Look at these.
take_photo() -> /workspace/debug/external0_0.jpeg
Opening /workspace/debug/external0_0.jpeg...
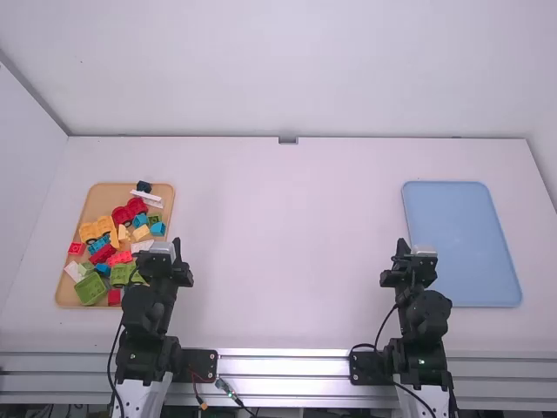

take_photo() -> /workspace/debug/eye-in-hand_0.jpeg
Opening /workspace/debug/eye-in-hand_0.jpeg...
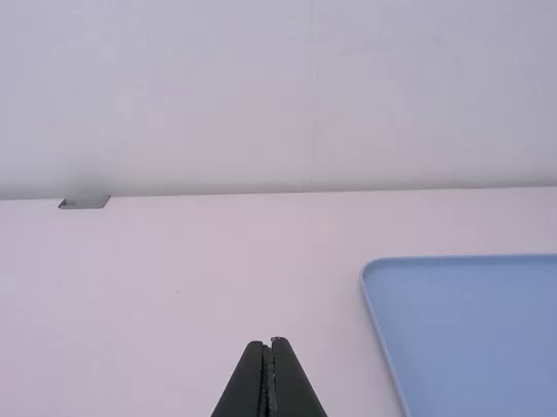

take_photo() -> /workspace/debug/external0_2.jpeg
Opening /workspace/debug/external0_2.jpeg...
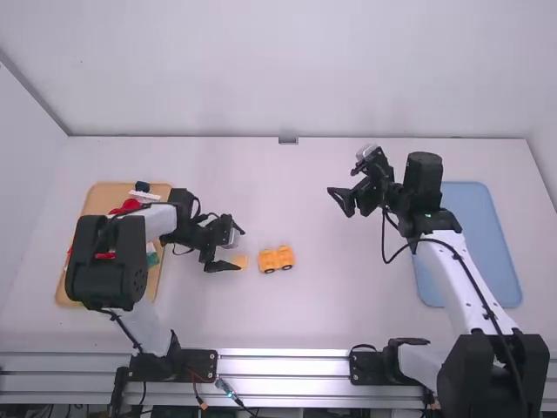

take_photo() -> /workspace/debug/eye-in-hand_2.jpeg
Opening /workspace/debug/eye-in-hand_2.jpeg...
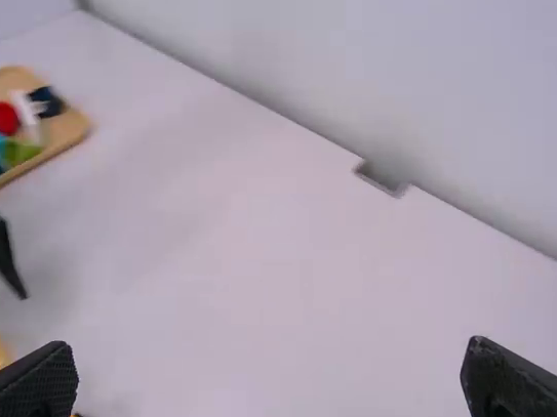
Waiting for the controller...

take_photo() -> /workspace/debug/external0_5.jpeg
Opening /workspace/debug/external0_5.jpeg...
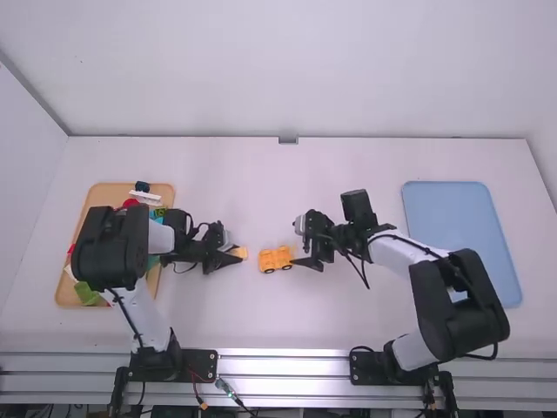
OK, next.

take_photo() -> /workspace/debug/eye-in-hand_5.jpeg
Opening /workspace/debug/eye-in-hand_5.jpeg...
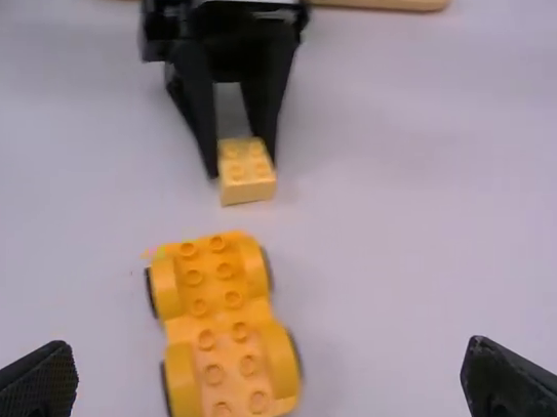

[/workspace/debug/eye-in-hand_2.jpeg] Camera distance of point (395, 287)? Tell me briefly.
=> Estimated at 0.392 metres.
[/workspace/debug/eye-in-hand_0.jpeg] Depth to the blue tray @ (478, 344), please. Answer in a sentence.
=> I'd say 0.342 metres.
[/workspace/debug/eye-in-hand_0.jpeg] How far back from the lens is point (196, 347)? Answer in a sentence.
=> It's 0.337 metres away.
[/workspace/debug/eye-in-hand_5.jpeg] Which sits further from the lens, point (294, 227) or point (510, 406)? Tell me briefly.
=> Probably point (294, 227).
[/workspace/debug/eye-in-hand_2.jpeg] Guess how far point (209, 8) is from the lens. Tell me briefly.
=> Approximately 0.587 metres.
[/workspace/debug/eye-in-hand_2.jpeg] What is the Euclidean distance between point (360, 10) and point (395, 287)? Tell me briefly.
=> Roughly 0.287 metres in a straight line.
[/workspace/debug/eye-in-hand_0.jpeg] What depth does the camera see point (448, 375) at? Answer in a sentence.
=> Point (448, 375) sits about 0.314 metres away.
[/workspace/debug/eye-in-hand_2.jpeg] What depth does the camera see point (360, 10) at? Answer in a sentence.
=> The depth is 0.423 metres.
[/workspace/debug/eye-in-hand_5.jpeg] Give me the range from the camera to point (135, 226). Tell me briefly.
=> Close to 0.236 metres.
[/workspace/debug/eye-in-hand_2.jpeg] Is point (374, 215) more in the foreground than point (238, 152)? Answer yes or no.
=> yes
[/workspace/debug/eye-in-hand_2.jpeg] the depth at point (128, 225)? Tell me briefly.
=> 0.449 metres.
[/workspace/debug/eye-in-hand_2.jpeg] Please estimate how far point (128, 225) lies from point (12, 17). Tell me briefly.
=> approx 0.593 metres
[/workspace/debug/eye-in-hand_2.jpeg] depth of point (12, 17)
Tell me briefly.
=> Approximately 0.749 metres.
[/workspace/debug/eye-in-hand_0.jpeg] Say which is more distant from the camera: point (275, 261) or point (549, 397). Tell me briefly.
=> Point (275, 261), by depth.
